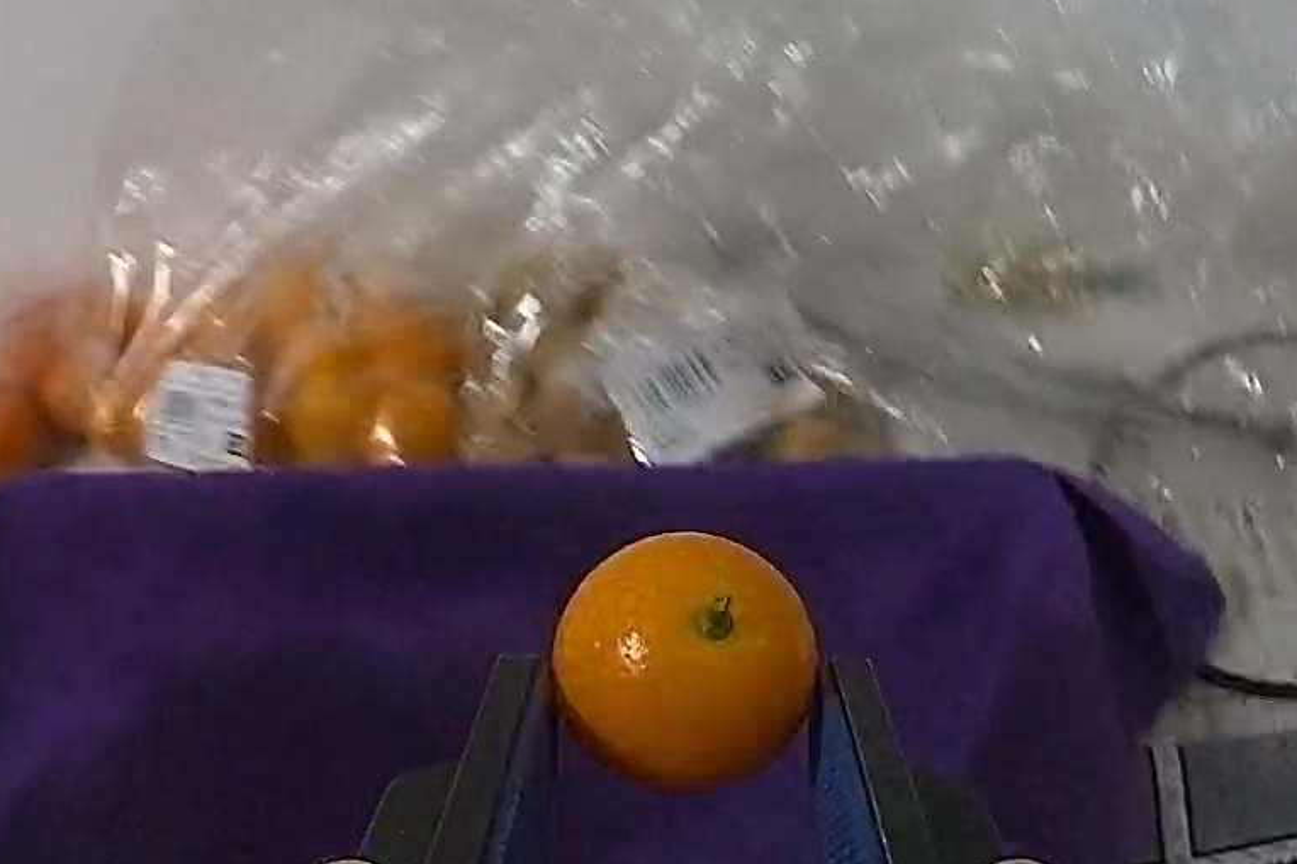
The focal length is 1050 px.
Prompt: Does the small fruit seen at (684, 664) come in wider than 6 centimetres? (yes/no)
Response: no

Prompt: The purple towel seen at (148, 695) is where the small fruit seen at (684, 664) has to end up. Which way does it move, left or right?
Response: left

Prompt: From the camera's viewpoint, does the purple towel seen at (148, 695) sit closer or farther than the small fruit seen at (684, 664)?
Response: farther

